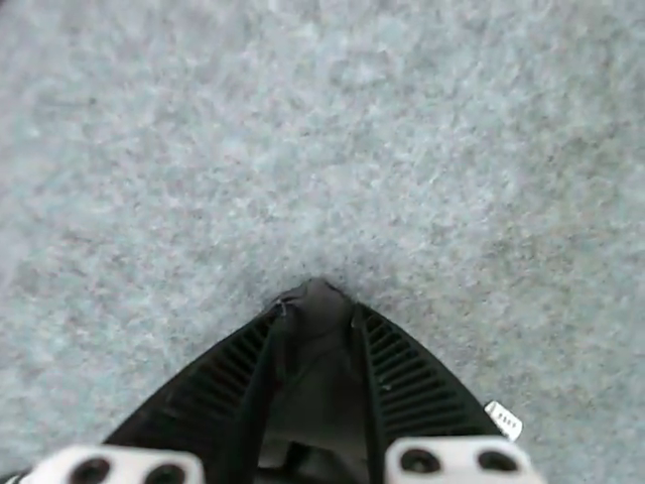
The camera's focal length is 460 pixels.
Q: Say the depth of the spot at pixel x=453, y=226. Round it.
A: 0.11 meters.
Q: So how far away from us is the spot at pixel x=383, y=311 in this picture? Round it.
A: 0.12 meters.
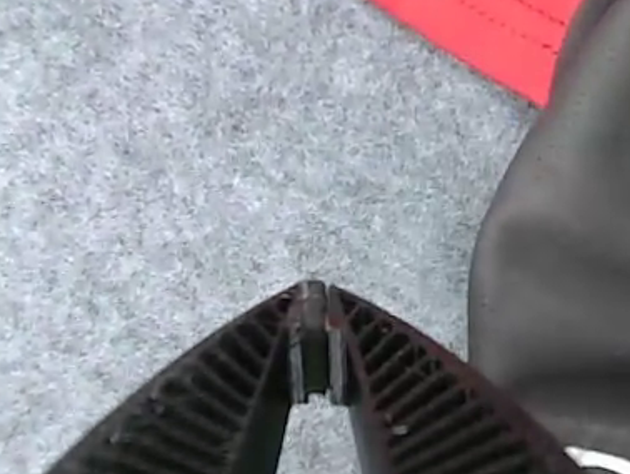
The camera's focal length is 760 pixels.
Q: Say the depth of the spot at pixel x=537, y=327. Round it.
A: 0.16 meters.
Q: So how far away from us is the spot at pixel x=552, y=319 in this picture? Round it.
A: 0.16 meters.
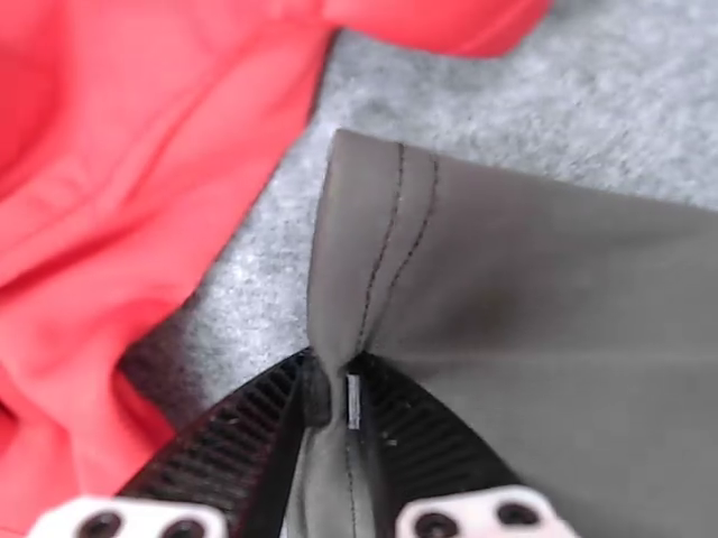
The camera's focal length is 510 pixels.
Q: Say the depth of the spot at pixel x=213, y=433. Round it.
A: 0.09 meters.
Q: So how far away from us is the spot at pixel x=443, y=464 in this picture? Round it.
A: 0.08 meters.
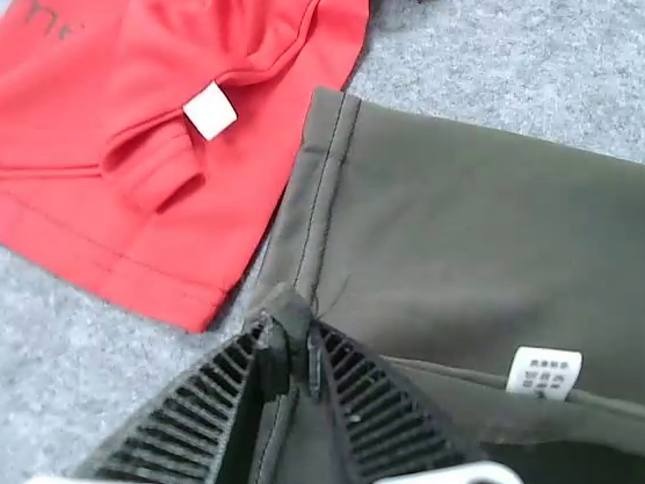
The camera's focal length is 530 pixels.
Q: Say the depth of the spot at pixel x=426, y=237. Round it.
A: 0.19 meters.
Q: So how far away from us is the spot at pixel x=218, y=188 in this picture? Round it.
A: 0.21 meters.
